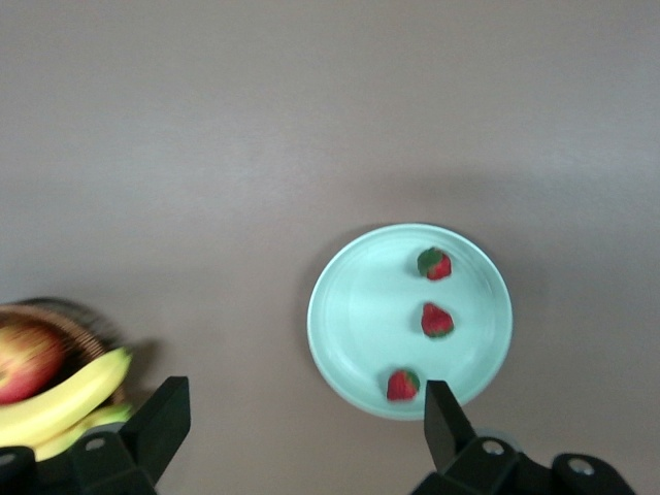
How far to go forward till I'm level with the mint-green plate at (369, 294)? 24.7cm
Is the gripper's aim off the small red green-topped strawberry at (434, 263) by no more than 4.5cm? no
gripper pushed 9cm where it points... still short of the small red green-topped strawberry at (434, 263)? yes
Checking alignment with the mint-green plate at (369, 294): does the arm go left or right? right
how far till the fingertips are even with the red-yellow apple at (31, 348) 20.9cm
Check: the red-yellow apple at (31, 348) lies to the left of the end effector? yes
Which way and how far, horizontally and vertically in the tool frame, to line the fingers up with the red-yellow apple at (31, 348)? left: 27.7cm / down: 4.8cm
